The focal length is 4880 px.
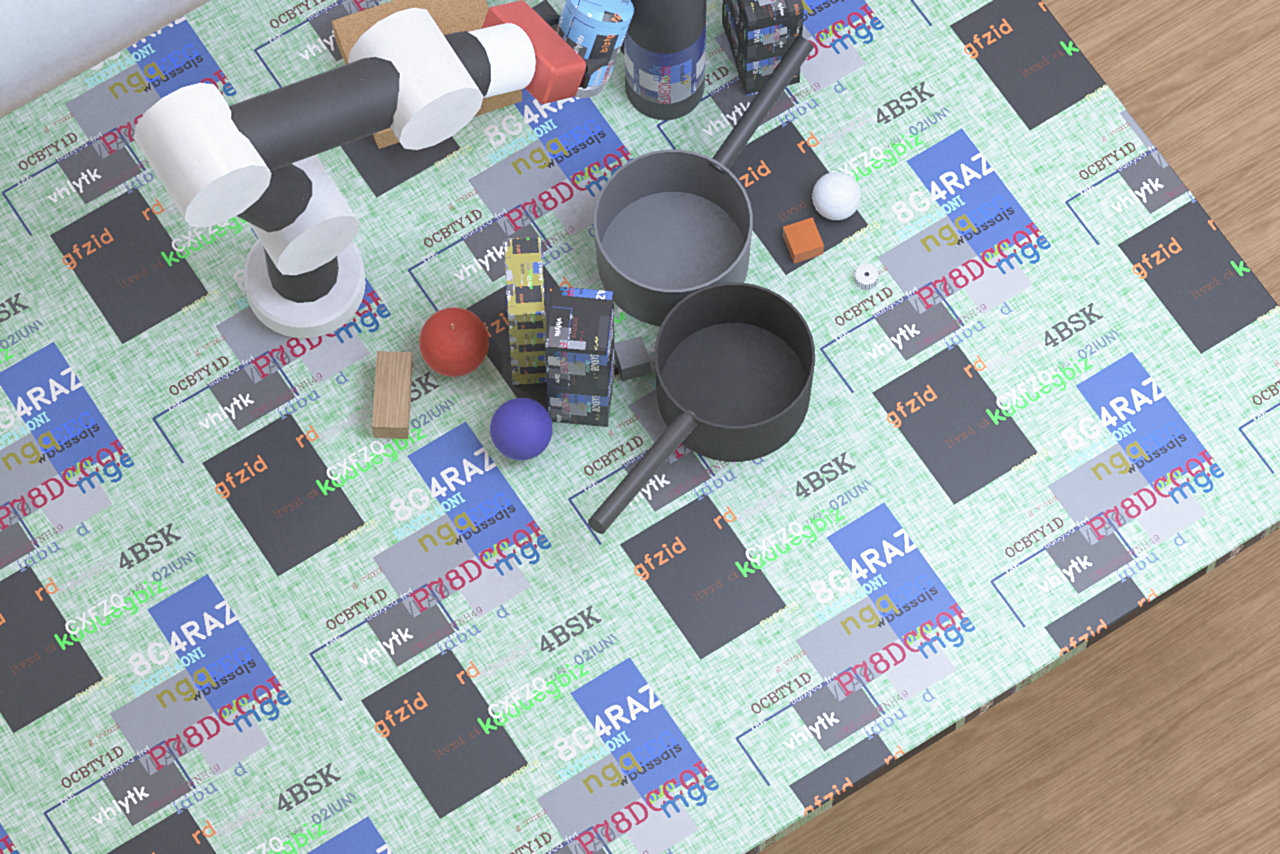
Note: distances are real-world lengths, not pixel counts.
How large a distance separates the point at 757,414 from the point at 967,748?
871 millimetres

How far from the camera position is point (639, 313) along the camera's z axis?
206.50 inches

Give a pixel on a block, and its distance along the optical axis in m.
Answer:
(392,395), 5.196 m

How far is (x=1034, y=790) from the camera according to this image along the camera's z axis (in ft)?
19.403

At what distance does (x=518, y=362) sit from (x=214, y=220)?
42.9 cm

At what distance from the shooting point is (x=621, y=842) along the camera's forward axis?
5.025m

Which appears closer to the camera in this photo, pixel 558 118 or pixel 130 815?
pixel 130 815

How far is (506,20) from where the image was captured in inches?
200.39

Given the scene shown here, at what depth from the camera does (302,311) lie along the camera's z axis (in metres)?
5.231

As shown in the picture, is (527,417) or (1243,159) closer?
(527,417)

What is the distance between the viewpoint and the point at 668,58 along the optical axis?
5229 mm

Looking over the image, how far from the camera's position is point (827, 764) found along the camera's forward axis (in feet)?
16.598

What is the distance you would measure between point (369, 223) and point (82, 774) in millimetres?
695

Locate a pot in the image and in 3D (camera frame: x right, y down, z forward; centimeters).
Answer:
(682,215), at (4.6, -23.0, 531.0)

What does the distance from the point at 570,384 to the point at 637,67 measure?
383mm

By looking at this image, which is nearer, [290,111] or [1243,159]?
[290,111]

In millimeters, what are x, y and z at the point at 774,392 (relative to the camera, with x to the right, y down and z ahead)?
(144, -37, 5225)

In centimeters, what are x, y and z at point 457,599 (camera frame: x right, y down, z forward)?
(-19.2, 18.1, 513.4)

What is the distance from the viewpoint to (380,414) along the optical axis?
518.7 cm
